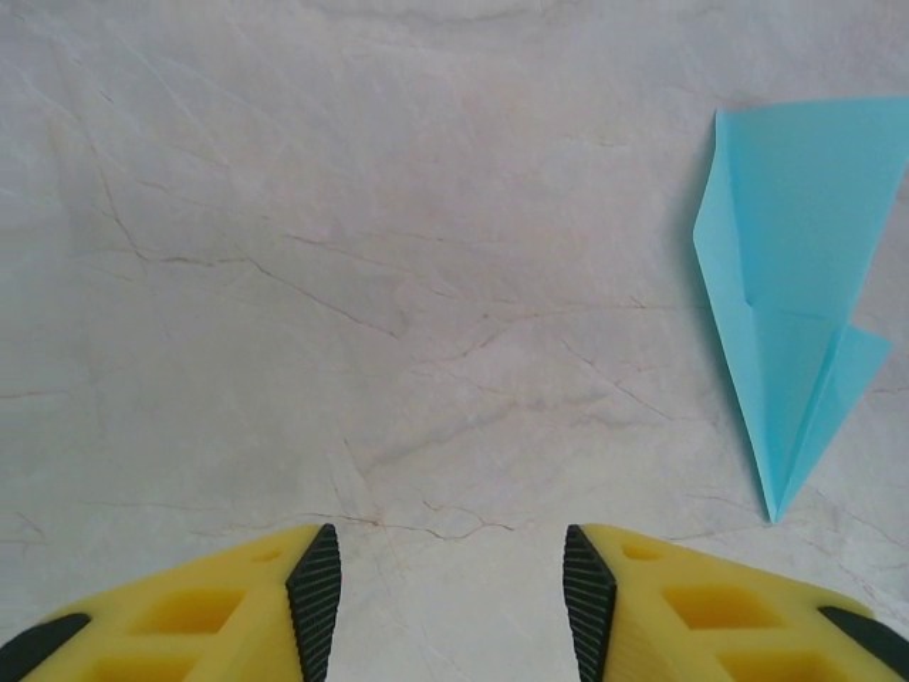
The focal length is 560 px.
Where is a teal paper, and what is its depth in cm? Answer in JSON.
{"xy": [806, 176], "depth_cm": 25.9}
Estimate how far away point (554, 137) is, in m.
0.256
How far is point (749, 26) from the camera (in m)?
0.320
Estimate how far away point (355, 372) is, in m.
0.202
